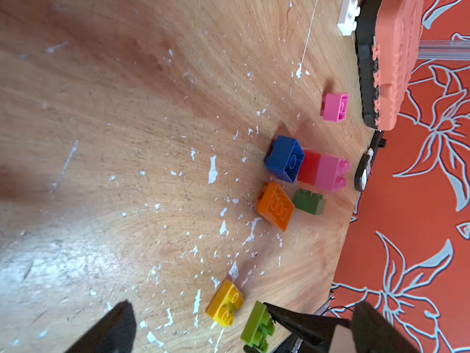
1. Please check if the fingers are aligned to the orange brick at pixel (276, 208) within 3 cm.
no
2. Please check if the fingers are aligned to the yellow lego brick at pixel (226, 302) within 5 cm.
no
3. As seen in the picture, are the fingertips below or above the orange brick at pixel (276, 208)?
below
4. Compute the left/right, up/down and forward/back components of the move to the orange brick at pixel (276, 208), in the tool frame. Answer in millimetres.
35 mm right; 59 mm down; 152 mm forward
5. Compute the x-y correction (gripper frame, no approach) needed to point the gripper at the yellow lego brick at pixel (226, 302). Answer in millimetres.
14 mm left; 116 mm down
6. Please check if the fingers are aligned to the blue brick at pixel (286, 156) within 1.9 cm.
no
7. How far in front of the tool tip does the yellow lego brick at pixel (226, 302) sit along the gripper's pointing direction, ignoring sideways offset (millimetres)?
92 mm
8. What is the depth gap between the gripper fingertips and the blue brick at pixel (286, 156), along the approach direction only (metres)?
0.14 m
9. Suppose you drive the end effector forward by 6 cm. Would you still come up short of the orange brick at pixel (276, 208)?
yes
